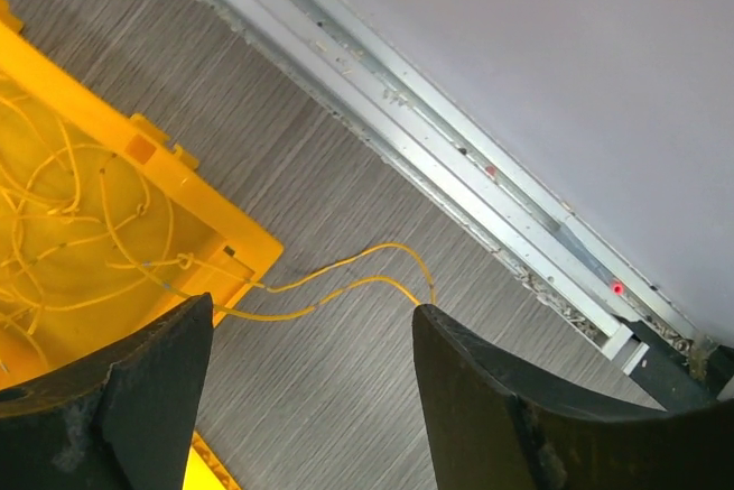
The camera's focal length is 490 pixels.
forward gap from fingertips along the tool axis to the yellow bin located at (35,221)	63 millimeters
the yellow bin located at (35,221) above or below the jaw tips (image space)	above
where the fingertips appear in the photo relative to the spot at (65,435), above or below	above
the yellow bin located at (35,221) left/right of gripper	left
